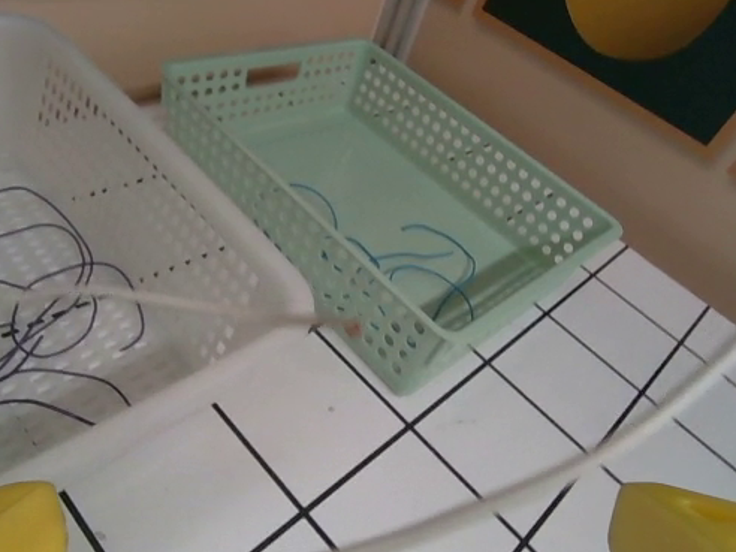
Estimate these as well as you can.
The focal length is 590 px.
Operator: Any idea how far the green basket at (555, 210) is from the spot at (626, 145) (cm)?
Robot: 20.6cm
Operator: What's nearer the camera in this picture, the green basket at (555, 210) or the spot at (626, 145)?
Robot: The green basket at (555, 210)
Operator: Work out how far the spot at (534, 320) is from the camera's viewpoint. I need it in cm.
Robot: 52.6cm
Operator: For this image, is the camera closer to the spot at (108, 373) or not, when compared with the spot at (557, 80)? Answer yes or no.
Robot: Yes
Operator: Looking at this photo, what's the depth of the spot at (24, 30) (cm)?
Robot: 41.2cm
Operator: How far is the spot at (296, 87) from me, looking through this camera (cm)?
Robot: 60.1cm
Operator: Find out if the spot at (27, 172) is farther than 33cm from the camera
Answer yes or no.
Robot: Yes
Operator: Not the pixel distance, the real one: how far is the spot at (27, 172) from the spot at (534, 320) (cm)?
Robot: 43.5cm
